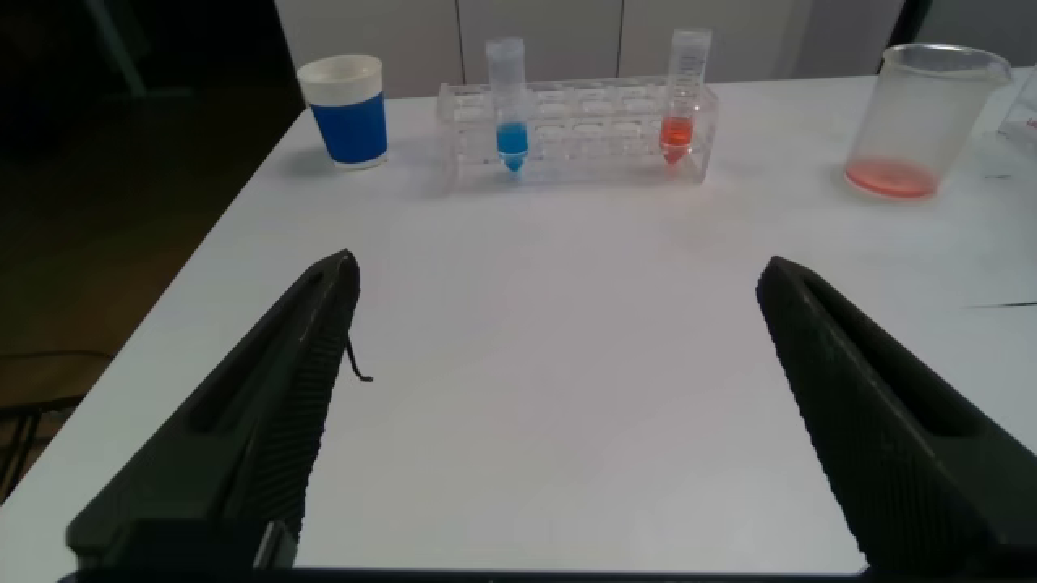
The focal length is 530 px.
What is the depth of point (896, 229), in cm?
41.0
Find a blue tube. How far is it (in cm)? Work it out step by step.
Pixel: (511, 119)
Edges: (504, 38), (516, 175)
Size in the image = √((516 − 504)² + (175 − 38)²) = 138 px
Physical size ≈ 11.4 cm
Distance = focal length × physical size / size in the image = 530 × 11.4 / 138 = 43.8 cm
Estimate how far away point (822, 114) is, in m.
0.578
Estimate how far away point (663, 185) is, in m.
0.471
